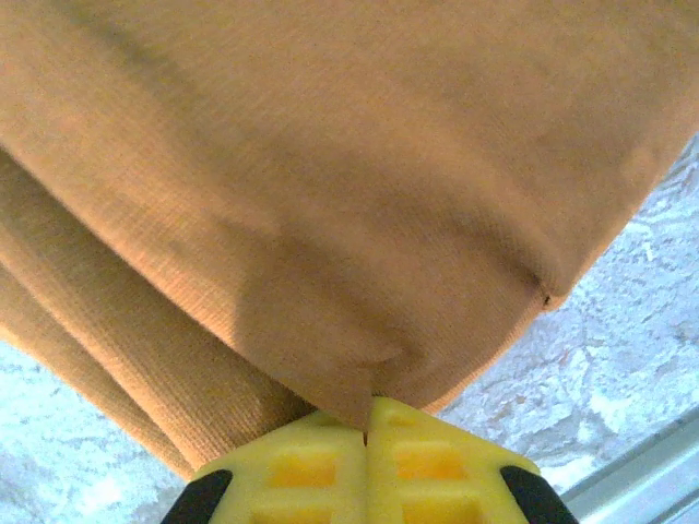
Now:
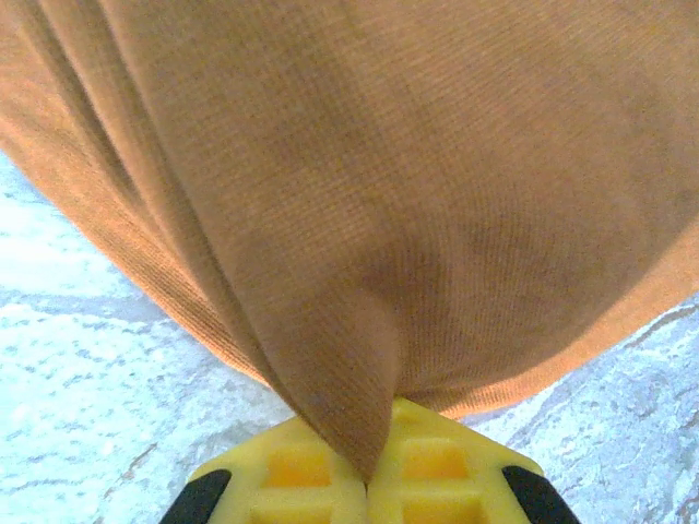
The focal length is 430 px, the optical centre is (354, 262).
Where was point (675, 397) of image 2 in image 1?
[483, 390]
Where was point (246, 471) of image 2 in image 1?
on the gripper
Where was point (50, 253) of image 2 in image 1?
out of view
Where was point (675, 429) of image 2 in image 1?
[483, 422]
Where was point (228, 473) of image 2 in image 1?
on the gripper
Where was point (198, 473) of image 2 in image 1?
on the gripper
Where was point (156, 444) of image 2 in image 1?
out of view
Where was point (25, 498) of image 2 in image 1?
out of view
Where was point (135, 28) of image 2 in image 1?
out of view
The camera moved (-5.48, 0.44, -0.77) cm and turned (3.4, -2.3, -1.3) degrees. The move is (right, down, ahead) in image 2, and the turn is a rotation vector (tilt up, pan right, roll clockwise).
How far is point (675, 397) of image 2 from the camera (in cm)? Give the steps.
Same point in image 1: (483, 390)
Lens distortion: small
Without the rotation = (483, 390) rotated by (-3.4, 2.3, 1.3) degrees = (502, 423)
Disparity in x = 502 − 675 = -173 px
Pixels from centre = 502 − 354 = 148 px
Depth = (focal length × move right − pixels from centre × move ahead) ÷ disparity = (430 × (-5.48) − 148 × (-0.77)) ÷ (-173) = (-2356.4 − (-113.96)) ÷ (-173) = -2242.44 ÷ (-173) = 13.0 cm
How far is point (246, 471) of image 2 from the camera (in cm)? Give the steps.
Same point in image 1: it moves with the camera, so can't triangulate
Depth by eye ≈ 6.3 cm
